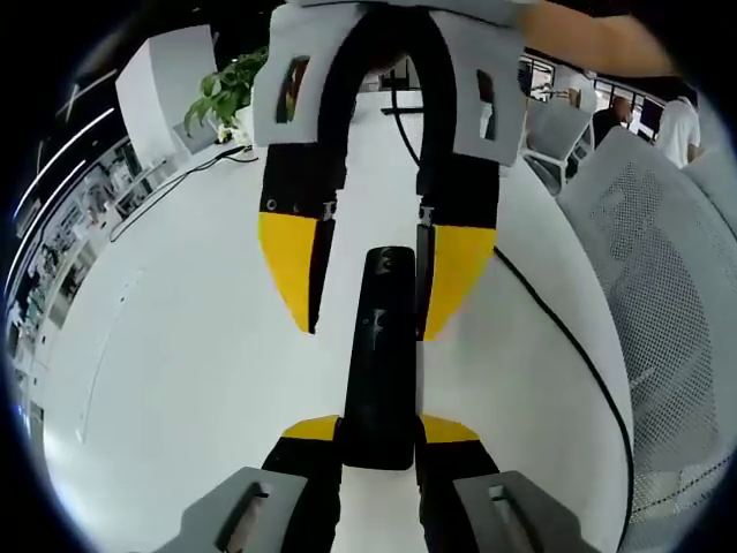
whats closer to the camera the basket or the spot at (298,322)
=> Not visible.
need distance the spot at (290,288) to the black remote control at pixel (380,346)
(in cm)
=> ~7.3 cm.
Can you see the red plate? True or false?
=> False.
